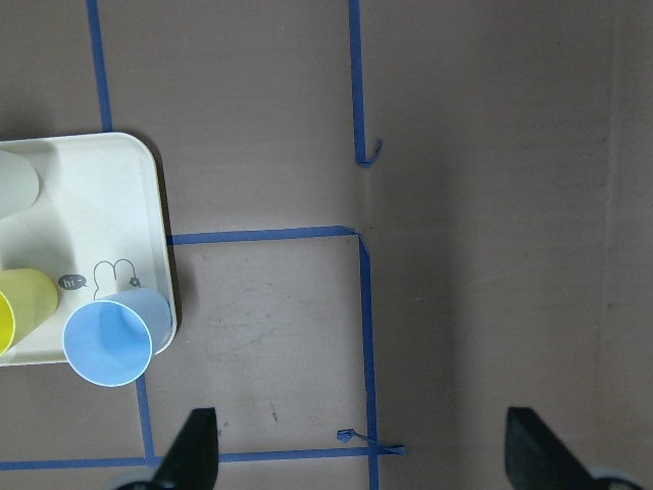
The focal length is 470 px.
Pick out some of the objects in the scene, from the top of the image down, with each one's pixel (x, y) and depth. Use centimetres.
- white cup: [18, 179], 42.1 cm
- white tray: [95, 227], 46.7 cm
- yellow cup: [29, 297], 42.5 cm
- light blue cup: [109, 341], 45.2 cm

